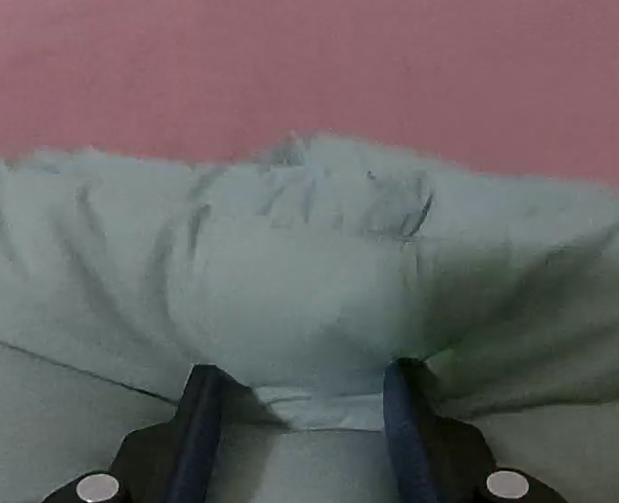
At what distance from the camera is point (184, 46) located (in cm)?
21.1

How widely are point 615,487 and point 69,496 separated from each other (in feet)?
0.32

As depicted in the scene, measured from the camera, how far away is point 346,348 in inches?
4.30

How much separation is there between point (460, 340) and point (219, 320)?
4.9 cm

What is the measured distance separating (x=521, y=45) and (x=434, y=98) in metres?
0.06

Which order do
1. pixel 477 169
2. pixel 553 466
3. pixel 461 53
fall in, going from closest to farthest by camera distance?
pixel 553 466
pixel 477 169
pixel 461 53

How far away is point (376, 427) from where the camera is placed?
0.365 feet

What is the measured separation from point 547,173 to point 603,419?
0.285 feet

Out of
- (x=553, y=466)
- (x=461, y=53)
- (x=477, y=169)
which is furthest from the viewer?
(x=461, y=53)

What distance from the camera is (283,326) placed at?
0.360 ft

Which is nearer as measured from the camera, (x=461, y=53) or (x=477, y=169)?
(x=477, y=169)

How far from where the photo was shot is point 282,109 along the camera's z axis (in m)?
0.19

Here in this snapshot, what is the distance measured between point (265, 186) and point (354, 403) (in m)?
0.05

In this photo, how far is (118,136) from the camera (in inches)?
7.14

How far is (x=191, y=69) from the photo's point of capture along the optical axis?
202 millimetres

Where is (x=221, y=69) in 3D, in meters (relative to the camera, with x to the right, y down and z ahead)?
(-0.032, -0.068, 0.200)

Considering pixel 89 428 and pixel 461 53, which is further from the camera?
pixel 461 53

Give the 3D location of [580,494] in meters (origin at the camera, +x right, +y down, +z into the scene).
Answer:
(0.052, 0.046, 0.091)

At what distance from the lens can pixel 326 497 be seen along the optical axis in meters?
0.10

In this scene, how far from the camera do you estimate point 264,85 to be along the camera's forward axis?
194 millimetres

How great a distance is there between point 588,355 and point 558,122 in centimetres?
10.1

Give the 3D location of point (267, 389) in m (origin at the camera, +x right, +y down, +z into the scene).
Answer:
(-0.009, 0.029, 0.114)

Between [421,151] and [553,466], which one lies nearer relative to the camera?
[553,466]
